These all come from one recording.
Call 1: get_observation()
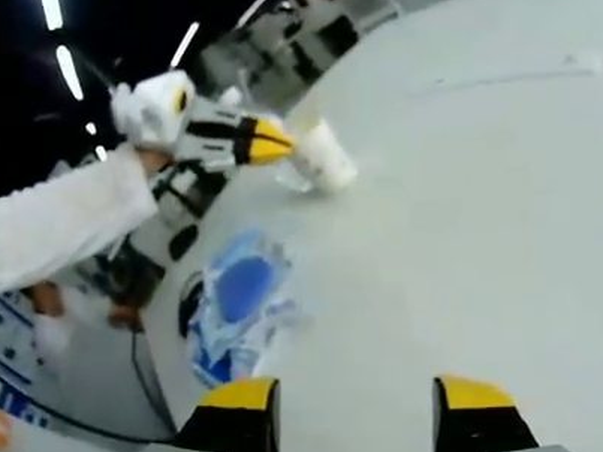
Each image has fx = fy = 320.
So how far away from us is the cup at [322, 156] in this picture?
358mm
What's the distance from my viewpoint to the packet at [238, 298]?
330mm
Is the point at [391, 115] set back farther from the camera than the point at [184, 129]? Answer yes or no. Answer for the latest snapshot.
Yes
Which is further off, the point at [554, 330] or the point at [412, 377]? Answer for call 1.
The point at [412, 377]
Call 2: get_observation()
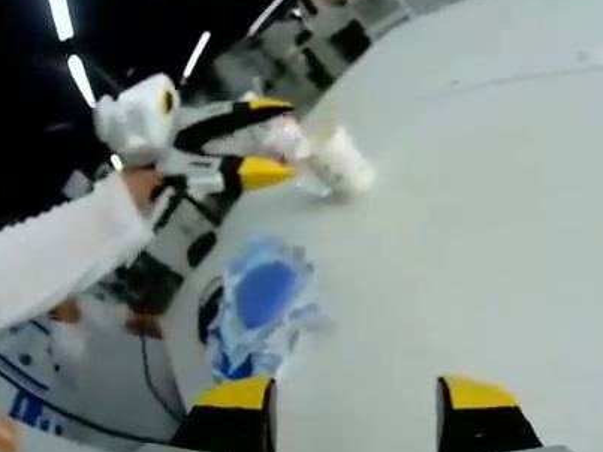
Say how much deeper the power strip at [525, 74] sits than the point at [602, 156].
126mm
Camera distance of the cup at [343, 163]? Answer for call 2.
358mm
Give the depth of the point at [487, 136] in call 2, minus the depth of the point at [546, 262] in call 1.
117mm
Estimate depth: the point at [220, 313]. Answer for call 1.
330mm
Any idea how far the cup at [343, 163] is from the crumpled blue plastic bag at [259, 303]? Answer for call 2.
181mm
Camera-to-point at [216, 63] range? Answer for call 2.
3897mm
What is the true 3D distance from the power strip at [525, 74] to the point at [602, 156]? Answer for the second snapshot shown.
188mm
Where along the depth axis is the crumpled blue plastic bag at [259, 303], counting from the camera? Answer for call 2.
327mm
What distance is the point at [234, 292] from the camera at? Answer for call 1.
343mm
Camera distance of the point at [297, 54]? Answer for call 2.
3758mm
